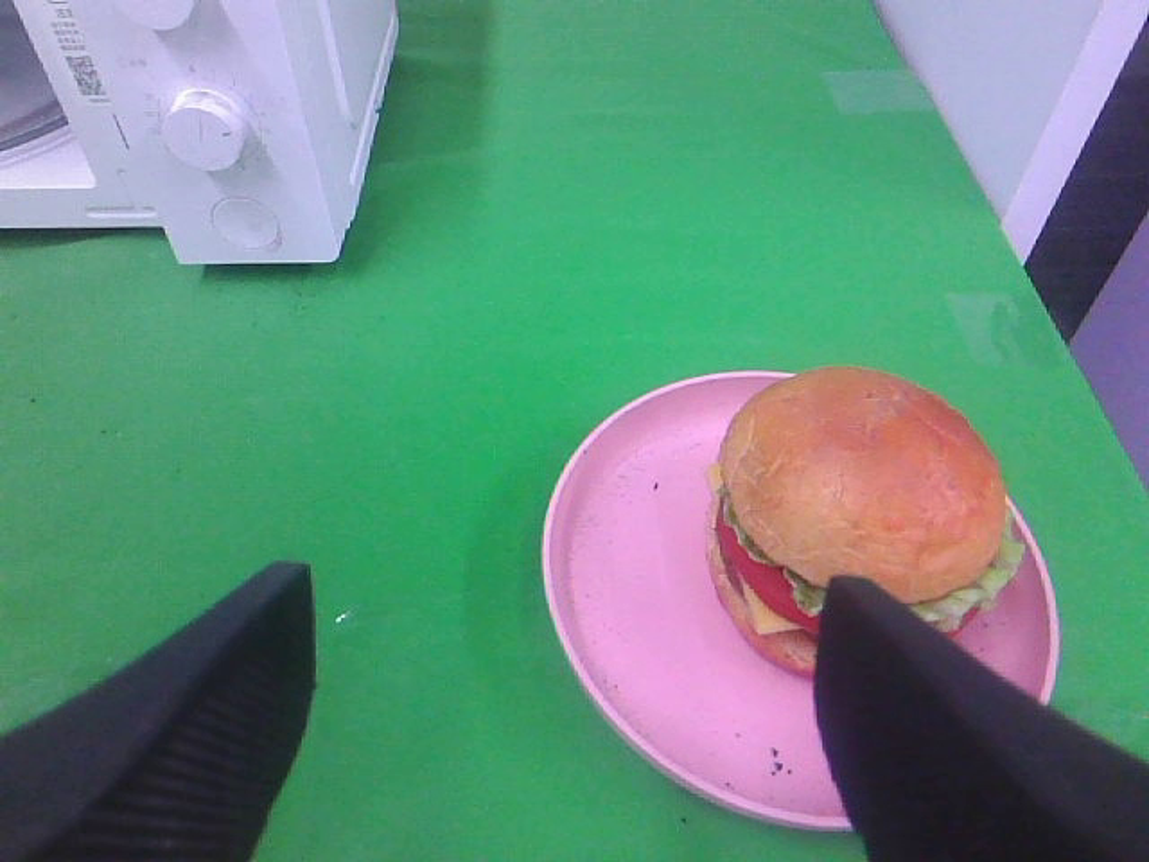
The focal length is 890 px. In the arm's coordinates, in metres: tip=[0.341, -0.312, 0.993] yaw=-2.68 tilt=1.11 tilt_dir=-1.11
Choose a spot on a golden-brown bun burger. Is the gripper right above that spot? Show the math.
Golden-brown bun burger: pixel (864, 512)
Where the gripper would land: below the picture
Offset right in the picture ≈ 0.098 m
Offset up in the picture ≈ 0.112 m
Picture right, in the arm's axes = (cos(yaw), sin(yaw)) = (cos(-2.68), sin(-2.68)) = (-0.895, -0.445)
Picture up, in the arm's axes = (-sin(yaw), cos(yaw)) = (0.445, -0.895)
Move = offset right · picture right + offset up · picture up = 0.098 · (-0.895, -0.445) + 0.112 · (0.445, -0.895) = (-0.038, -0.144) m
New position = tip + move = (0.341, -0.312) + (-0.038, -0.144) = (0.303, -0.456) m
Distance to move = √((-0.038)² + (-0.144)²) = 0.149 m
Lined up (within 0.02 m)? 0.149 ≥ 0.02, so no
